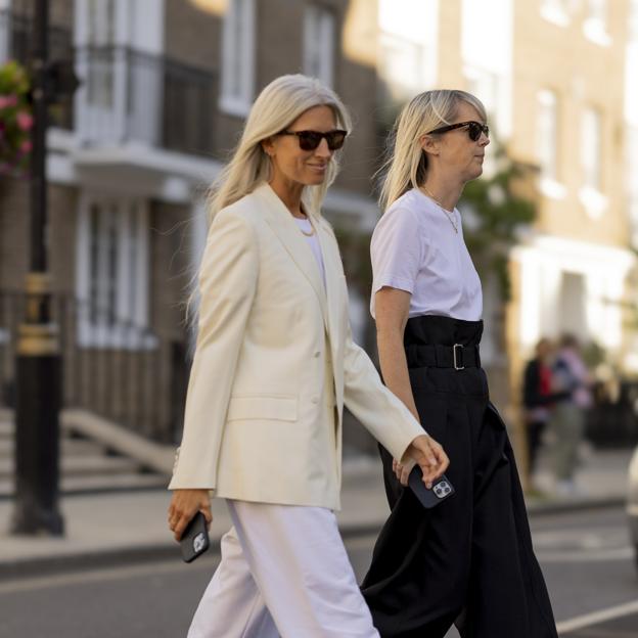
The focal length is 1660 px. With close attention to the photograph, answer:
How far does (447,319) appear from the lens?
488 centimetres

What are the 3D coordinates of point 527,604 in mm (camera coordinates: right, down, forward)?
(598, 822, 4770)

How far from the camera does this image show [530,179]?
21078 mm

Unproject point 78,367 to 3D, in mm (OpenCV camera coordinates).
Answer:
(-2581, 521, 17781)

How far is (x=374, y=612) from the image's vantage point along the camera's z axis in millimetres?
4789

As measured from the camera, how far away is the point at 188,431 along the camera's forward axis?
425 cm

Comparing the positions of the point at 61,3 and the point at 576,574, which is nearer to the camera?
the point at 576,574

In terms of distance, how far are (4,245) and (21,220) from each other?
33cm

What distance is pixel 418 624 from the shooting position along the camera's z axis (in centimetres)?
470

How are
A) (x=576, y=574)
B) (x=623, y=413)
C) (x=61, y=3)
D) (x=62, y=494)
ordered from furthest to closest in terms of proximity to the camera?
(x=623, y=413)
(x=61, y=3)
(x=62, y=494)
(x=576, y=574)

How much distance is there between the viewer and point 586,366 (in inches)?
1082

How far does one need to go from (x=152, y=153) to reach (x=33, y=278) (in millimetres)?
7444

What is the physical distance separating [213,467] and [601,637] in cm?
378

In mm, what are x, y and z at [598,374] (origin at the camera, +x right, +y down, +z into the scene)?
(4754, 947, 28203)

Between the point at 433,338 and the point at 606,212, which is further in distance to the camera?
the point at 606,212

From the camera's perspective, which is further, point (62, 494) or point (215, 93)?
point (215, 93)

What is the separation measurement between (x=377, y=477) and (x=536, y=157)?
36.7 ft

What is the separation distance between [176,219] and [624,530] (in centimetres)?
768

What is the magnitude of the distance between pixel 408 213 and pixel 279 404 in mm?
870

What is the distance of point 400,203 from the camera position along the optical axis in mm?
4875

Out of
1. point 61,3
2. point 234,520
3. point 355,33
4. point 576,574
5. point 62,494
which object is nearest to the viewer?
point 234,520

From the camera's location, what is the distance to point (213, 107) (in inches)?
804

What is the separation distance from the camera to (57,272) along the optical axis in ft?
60.2
